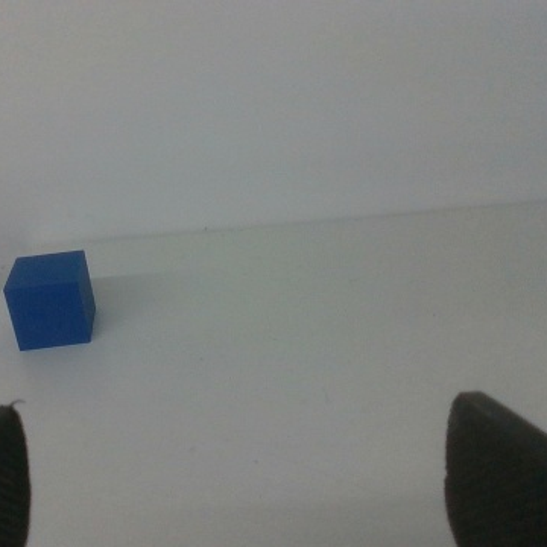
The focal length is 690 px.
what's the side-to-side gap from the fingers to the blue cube Left by 11.5 centimetres.
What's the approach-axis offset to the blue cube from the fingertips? ~33.0 centimetres.
